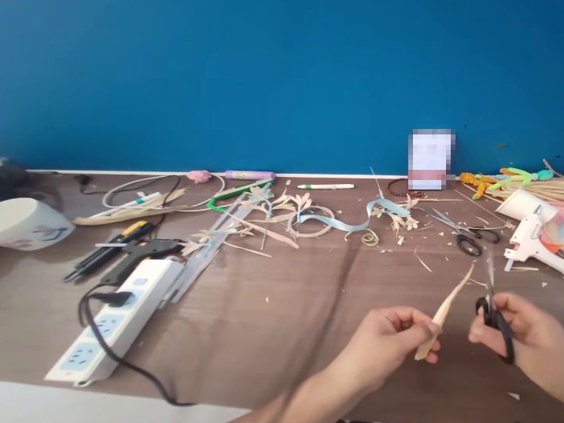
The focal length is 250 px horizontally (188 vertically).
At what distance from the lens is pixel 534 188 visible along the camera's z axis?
33.2cm

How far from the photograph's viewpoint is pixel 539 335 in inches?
6.39

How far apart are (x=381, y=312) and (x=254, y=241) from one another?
30.0 cm

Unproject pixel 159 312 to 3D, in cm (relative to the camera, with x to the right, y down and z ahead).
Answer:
(-16.1, 19.5, 46.9)

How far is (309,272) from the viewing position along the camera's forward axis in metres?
0.421

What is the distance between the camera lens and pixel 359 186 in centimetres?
51.9

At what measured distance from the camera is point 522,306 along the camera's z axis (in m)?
0.185

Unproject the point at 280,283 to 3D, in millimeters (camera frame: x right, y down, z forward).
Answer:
(2, 149, 428)

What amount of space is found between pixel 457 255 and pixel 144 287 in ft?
1.553

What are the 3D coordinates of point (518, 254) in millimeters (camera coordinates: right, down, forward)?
(337, 87, 283)

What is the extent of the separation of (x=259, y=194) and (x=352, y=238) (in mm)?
230

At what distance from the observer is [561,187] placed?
314 mm

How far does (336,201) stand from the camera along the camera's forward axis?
0.509 meters

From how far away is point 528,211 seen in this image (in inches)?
11.69

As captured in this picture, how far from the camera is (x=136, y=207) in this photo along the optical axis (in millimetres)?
665

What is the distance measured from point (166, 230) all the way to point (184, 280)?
0.527 ft
